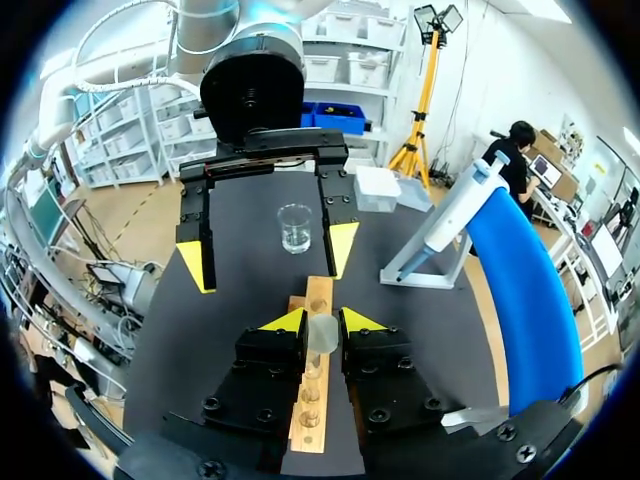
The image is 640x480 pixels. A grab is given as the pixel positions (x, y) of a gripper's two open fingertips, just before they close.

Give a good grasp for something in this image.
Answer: [[274, 229], [316, 226]]

